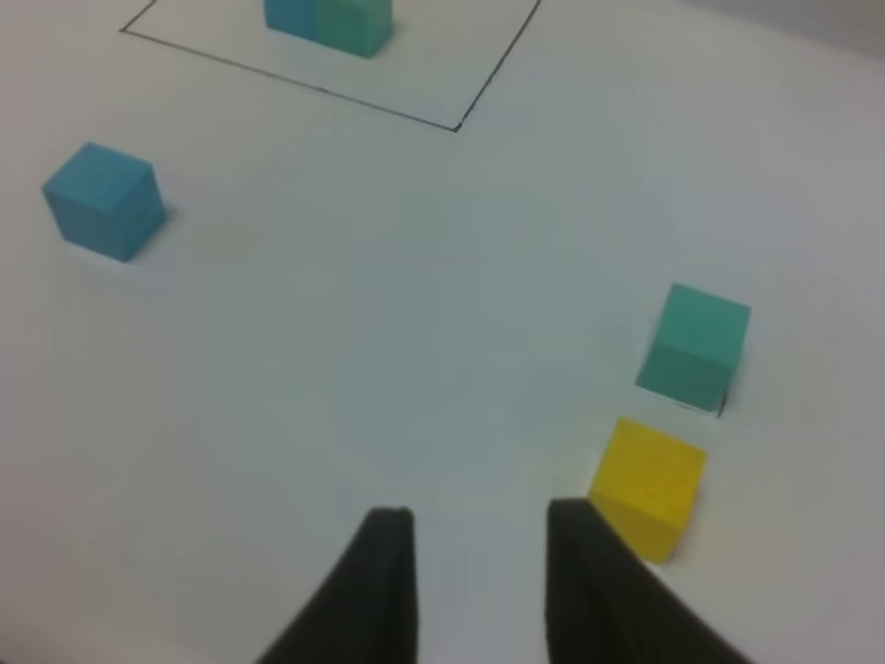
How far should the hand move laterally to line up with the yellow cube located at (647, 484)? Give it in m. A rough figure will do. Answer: 0.09 m right
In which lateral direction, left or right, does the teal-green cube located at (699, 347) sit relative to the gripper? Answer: right
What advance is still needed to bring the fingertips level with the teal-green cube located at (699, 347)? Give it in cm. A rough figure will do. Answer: about 27 cm
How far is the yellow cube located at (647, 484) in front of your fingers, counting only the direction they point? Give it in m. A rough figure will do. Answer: about 0.21 m
